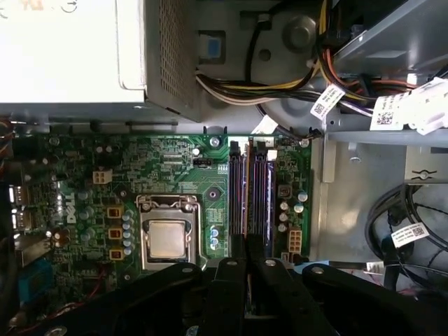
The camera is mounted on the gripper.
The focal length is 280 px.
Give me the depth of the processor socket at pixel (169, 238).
23.1cm
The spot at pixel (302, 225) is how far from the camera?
23.4cm
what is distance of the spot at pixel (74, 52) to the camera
8.0cm
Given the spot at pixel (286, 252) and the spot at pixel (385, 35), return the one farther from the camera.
the spot at pixel (286, 252)
